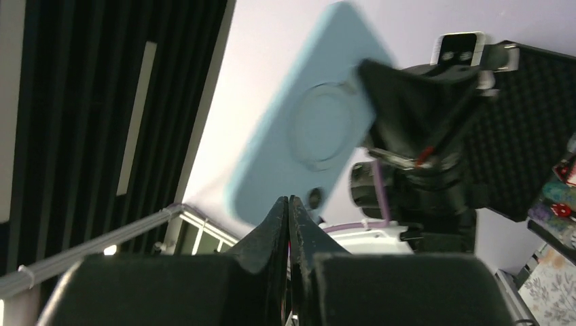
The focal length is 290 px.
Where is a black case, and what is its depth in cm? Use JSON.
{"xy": [517, 139], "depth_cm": 60.7}
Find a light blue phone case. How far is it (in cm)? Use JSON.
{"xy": [316, 121], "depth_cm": 18.2}
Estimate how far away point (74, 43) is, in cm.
164.7
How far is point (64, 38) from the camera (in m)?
1.52
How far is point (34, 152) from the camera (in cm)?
167.7
